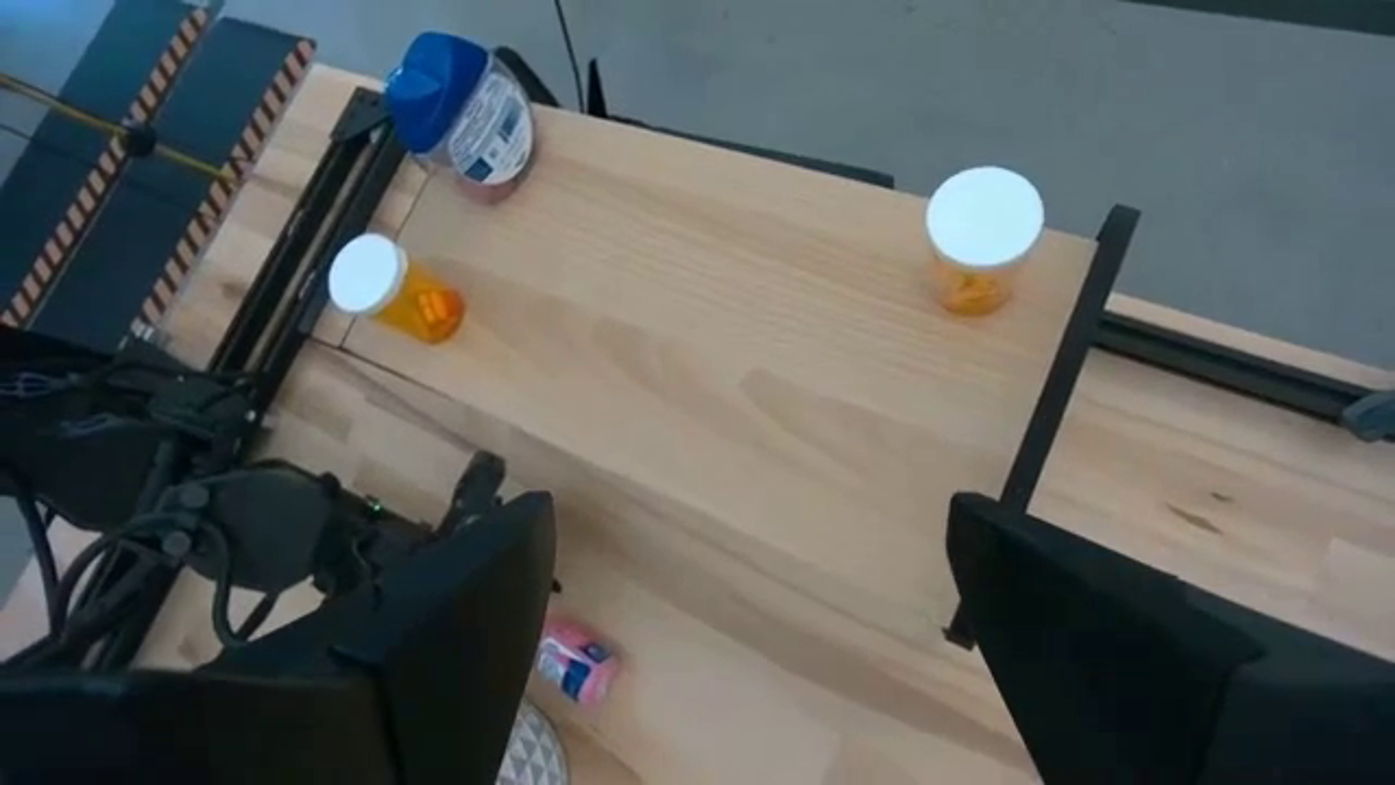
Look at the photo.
Operator: Which is wider in real life, the white cap at (986, 214) or the blue-capped bottle at (458, 101)?
Robot: The blue-capped bottle
Operator: Horizontally in the image, is the orange bottle at (384, 291) on the left or the right of the white cap at (986, 214)?
Robot: Left
Operator: which way should the blue-capped bottle at (458, 101) move sideways to be horizontally centered in the image? one word please.
Robot: Right
Operator: Taking the pink bottle at (578, 663) as the starting point, is the orange bottle at (384, 291) up or down in the frame?
Robot: Up
Operator: In the image, should the white cap at (986, 214) move up or down to reach the pink bottle at (578, 663)?
Robot: Down
